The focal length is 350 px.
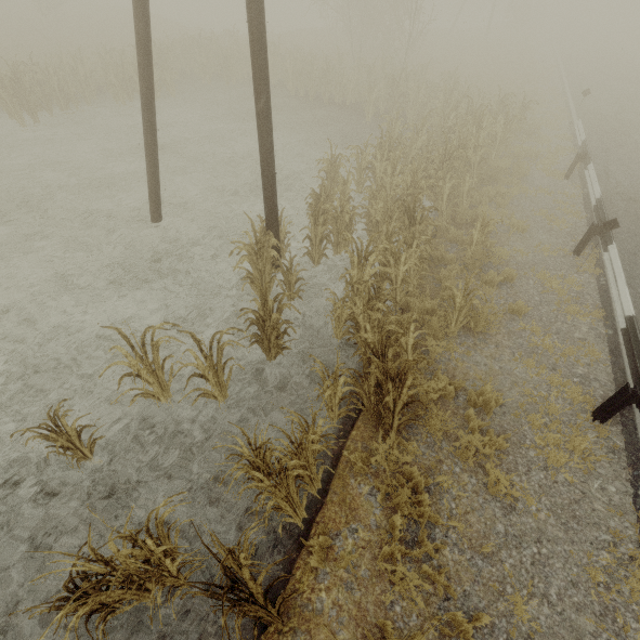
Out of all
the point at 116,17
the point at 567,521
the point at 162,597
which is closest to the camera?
the point at 162,597

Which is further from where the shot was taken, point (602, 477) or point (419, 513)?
point (602, 477)

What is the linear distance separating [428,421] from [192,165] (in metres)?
11.5

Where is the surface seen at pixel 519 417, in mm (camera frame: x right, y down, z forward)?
(3109, 1523, 5374)

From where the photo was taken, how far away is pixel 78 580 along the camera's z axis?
4.05 meters

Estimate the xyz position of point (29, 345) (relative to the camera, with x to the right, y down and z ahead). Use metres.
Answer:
(-5.36, 0.48, 6.44)

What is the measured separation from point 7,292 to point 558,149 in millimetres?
18235

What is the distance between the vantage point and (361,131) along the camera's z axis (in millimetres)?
15029

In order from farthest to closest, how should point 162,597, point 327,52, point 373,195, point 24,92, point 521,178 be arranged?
point 327,52, point 24,92, point 521,178, point 373,195, point 162,597

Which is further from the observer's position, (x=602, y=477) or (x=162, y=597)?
(x=602, y=477)

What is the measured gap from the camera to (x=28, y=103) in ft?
43.9

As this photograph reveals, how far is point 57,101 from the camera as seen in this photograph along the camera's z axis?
14627 mm

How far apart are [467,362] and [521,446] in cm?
158

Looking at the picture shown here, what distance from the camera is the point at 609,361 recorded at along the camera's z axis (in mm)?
6240

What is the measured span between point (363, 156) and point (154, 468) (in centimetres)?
934

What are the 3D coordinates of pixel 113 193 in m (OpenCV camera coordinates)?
(-6.24, -3.82, 10.52)

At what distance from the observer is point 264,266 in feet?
21.9

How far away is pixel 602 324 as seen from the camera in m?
6.91

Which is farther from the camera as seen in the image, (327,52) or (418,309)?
(327,52)

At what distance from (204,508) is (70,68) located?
18750 mm

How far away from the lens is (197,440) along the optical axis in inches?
208

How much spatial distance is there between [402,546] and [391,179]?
323 inches
